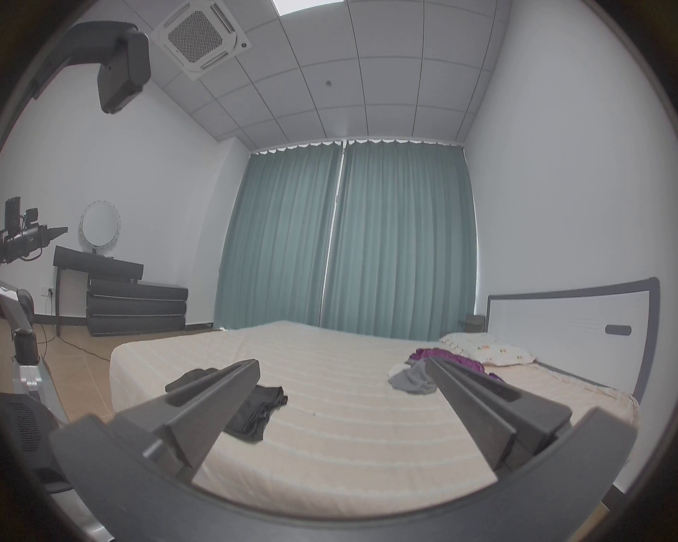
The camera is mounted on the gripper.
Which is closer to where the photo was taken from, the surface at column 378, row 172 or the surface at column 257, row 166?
The surface at column 378, row 172 is closer.
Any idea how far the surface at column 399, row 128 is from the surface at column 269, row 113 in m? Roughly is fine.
roughly 1.7 m
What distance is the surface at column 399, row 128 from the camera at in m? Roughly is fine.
2.0 m from the camera.
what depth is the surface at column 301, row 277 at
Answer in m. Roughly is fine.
Looks like 2.1 m.
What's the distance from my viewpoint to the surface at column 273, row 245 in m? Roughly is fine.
Somewhere near 2.3 m.
